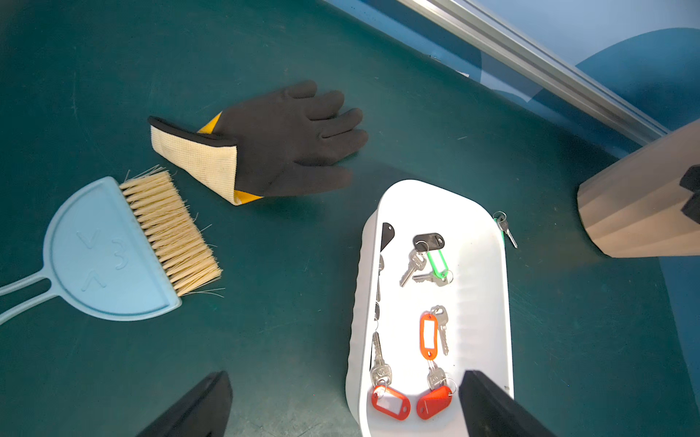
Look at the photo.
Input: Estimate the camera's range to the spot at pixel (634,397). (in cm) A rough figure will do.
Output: 39 centimeters
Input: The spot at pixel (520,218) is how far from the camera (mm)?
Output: 387 millimeters
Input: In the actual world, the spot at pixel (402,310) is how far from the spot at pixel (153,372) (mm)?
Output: 233 millimeters
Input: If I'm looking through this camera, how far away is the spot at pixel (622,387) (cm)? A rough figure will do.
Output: 38 centimeters
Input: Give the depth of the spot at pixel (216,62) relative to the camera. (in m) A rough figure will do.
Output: 0.27 meters
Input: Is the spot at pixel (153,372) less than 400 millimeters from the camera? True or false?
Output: True
